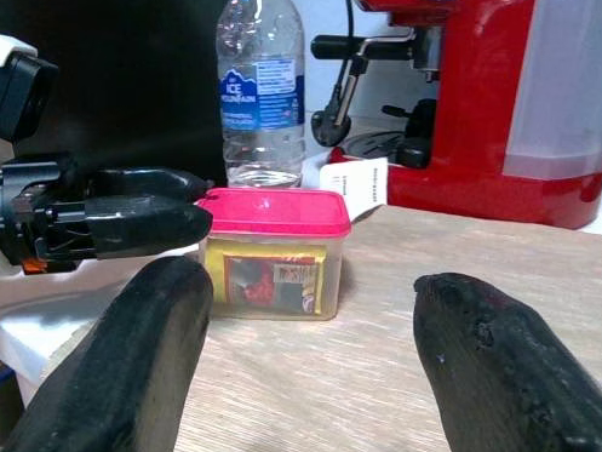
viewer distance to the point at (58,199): 22.5 centimetres
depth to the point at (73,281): 34.6 centimetres
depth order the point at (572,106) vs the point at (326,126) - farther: The point at (326,126)
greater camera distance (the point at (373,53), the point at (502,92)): The point at (373,53)
